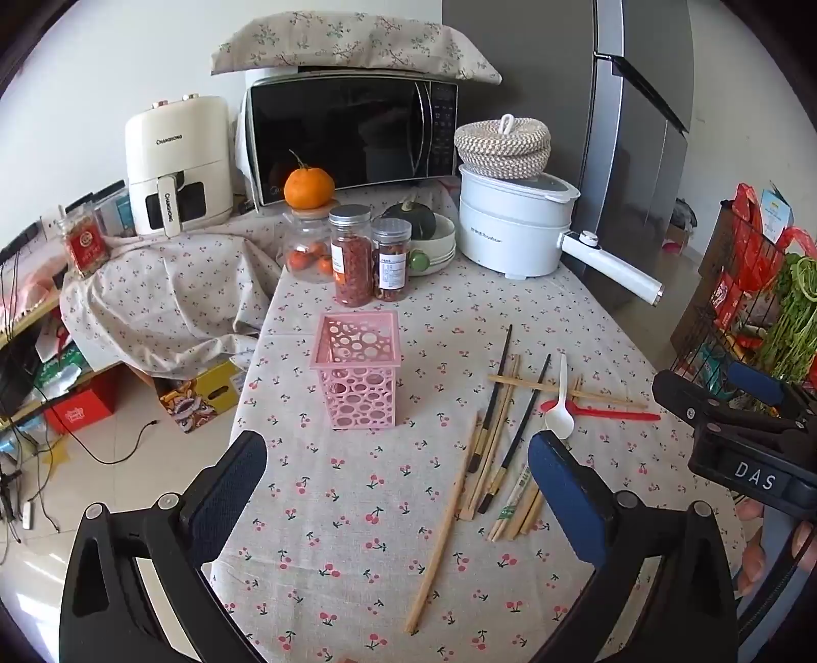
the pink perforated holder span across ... 6.7 cm
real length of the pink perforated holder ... 11.9 cm
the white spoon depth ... 31.4 cm
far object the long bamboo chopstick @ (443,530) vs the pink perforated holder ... the pink perforated holder
